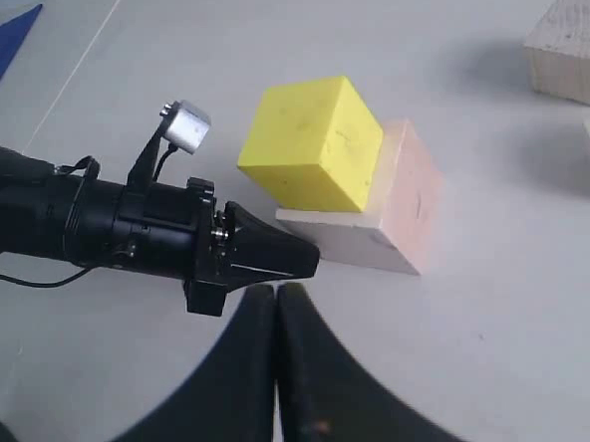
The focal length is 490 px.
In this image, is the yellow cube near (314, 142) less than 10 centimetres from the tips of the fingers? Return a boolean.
false
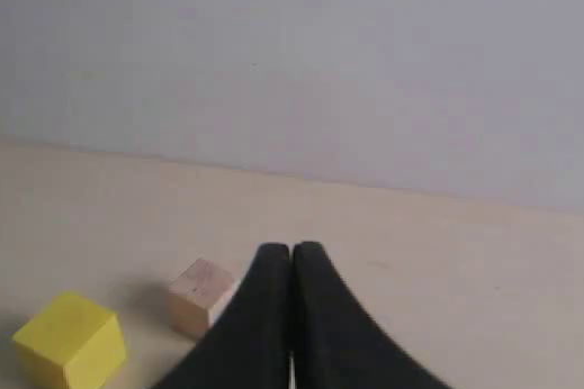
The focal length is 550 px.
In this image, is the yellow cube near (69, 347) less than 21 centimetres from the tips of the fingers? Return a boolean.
false
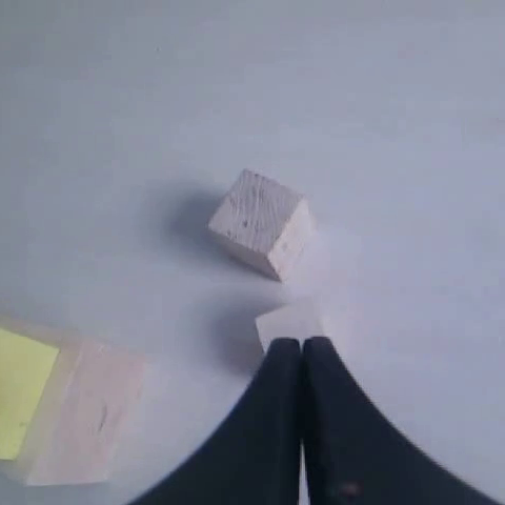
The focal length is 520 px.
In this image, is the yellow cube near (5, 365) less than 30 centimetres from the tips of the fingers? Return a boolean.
true
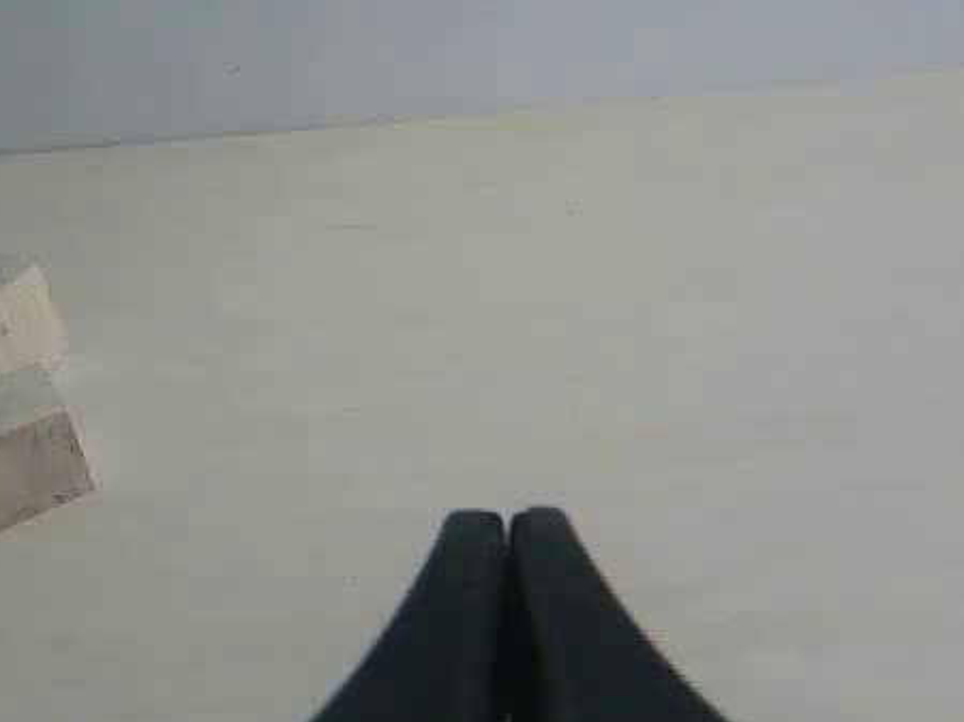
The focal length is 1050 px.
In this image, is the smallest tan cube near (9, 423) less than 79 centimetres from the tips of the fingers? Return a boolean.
true
